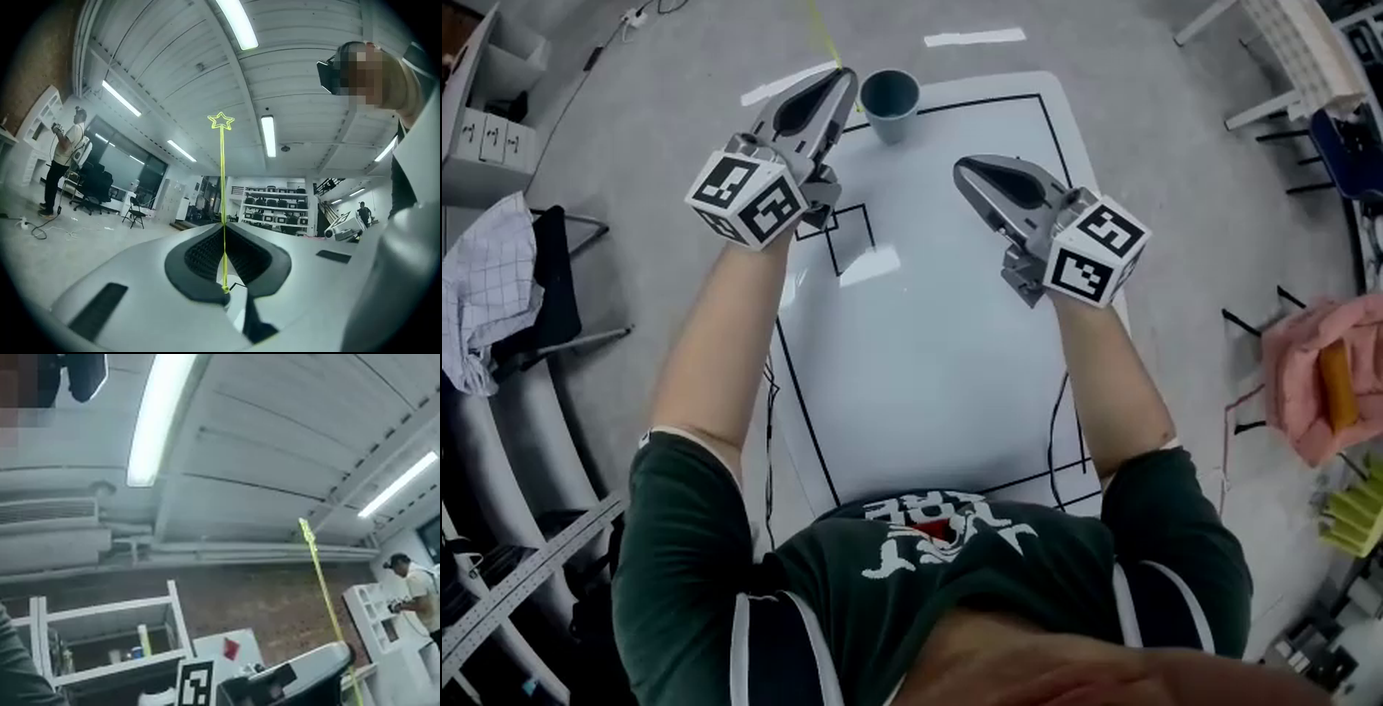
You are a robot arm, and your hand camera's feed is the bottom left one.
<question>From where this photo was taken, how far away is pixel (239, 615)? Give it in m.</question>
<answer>From the lens, pixel (239, 615) is about 2.87m away.</answer>
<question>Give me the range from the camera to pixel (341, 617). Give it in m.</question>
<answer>The distance between the lens and pixel (341, 617) is 3.32m.</answer>
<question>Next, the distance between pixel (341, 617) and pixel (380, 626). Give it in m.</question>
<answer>Straight-line distance, pixel (341, 617) to pixel (380, 626): 0.69m.</answer>
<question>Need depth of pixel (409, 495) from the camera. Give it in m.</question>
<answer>Relative to the camera, pixel (409, 495) sits at a depth of 3.39m.</answer>
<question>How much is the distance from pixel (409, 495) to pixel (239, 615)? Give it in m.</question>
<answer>A string stretched from pixel (409, 495) to pixel (239, 615) would measure 3.38m.</answer>
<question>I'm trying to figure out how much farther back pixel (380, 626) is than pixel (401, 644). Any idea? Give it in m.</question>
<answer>Behind pixel (401, 644), at a greater camera distance, sits pixel (380, 626), by 0.45m.</answer>
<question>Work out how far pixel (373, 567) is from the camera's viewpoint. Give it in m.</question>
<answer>The depth of pixel (373, 567) is 4.35m.</answer>
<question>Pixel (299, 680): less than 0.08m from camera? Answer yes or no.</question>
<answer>no</answer>
